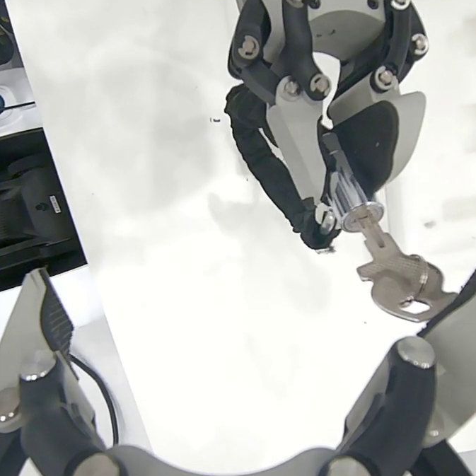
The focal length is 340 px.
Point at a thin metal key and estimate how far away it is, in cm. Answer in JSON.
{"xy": [400, 279], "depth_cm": 11.3}
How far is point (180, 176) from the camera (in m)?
0.412
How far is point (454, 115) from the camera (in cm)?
34.3
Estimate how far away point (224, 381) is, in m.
0.476
